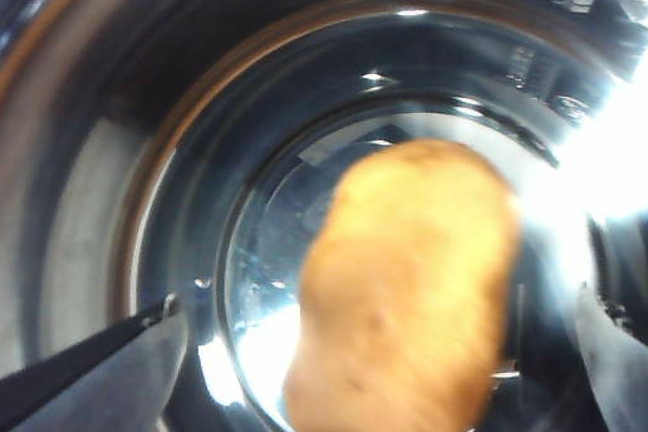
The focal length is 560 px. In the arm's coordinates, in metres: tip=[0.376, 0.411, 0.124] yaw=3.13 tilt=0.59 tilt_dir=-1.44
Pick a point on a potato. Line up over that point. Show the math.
Potato: at (401, 305)
Going straight down, the gripper lands at: (384, 312)
Gap right in the image: about 0.004 m
Gap up in the image: about 0.001 m
Image right, in the arm's axes = (cos(yaw), sin(yaw)) = (cos(3.13), sin(3.13)) = (-1.000, 0.012)
Image up, in the arm's axes = (-sin(yaw), cos(yaw)) = (-0.012, -1.000)
Move = gap right * image right + gap up * image up = 0.004 * (-1.000, 0.012) + 0.001 * (-0.012, -1.000) = (-0.004, -0.001) m
Goal = tip + move = (0.376, 0.411) + (-0.004, -0.001) = (0.372, 0.410) m
Distance to move = sqrt((-0.004)^2 + (-0.001)^2) = 0.004 m
Lined up to begin with (within 0.02 m)? 0.004 < 0.02, so yes
